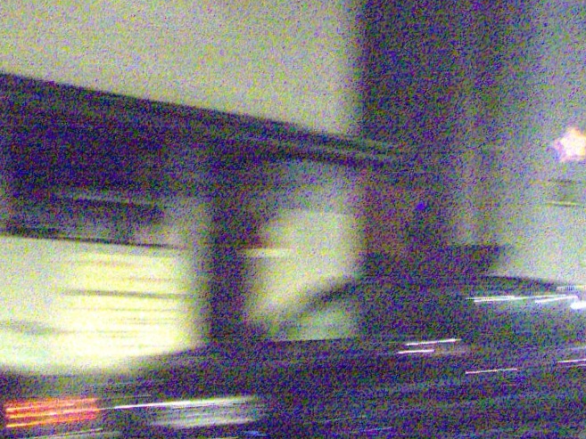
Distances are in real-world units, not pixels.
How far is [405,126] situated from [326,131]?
419 centimetres

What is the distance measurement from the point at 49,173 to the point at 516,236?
27.4 ft

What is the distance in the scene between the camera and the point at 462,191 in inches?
532

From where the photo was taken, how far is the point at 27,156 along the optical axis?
14.6 m

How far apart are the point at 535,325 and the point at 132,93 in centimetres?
461

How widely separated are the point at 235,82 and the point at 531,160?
188 inches

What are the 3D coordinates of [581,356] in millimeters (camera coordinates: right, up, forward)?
(2204, -1024, 6941)

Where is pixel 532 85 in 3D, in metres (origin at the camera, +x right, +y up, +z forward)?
(3.31, 1.78, 12.74)

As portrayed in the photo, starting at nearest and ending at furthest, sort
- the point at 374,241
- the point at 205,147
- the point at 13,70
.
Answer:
1. the point at 13,70
2. the point at 205,147
3. the point at 374,241

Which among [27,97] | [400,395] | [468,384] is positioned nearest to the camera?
[400,395]

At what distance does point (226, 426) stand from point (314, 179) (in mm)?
5558

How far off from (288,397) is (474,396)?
61.6 inches

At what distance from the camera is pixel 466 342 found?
6.69 meters

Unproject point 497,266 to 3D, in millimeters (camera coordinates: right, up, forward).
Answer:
(2885, -659, 12854)

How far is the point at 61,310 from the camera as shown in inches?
331

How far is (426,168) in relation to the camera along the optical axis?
46.4 feet

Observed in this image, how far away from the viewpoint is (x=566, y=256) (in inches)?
510

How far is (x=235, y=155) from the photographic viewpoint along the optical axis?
34.6ft

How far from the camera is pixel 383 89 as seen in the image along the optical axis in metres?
15.2

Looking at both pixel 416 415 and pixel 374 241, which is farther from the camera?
pixel 374 241

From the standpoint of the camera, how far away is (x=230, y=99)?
32.3 ft

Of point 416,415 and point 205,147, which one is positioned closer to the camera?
point 416,415

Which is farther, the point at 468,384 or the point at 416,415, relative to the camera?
the point at 468,384
